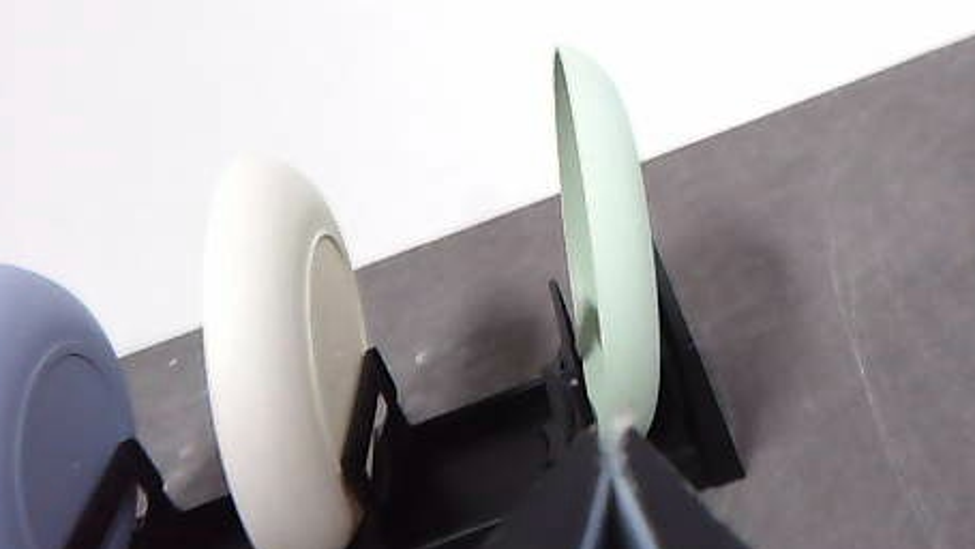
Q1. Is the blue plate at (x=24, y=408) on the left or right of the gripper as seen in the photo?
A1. Left

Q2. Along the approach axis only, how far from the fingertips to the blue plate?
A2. Approximately 256 mm

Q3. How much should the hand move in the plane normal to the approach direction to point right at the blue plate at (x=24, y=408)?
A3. Left by 255 mm, down by 137 mm

